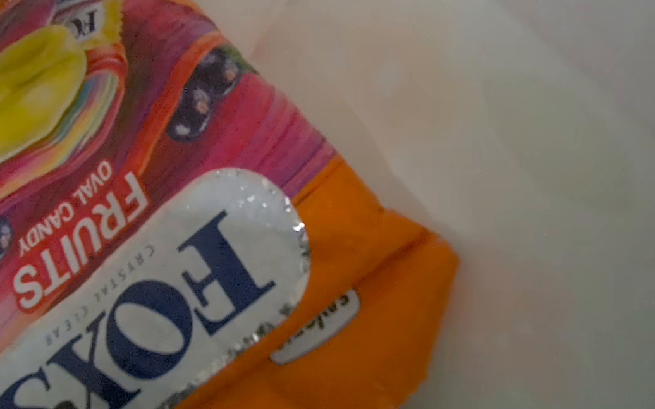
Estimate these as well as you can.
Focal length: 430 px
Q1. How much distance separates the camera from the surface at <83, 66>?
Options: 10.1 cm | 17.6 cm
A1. 10.1 cm

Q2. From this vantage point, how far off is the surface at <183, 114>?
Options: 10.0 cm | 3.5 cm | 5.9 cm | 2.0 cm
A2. 10.0 cm

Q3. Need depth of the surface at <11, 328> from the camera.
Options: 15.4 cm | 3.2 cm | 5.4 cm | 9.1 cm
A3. 9.1 cm

